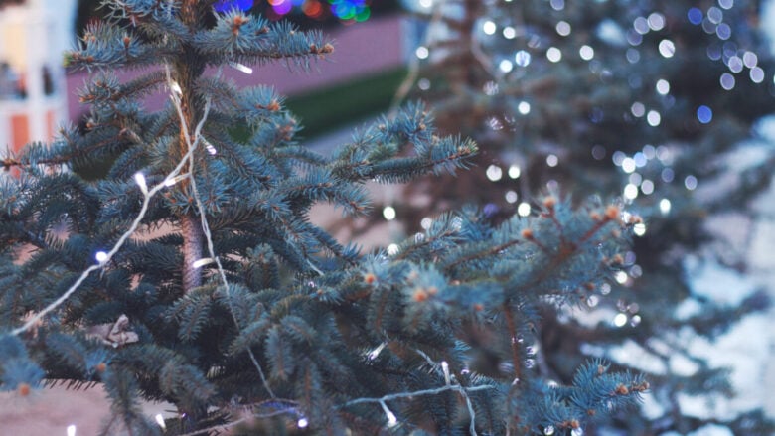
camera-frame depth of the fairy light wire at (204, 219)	1.32 meters
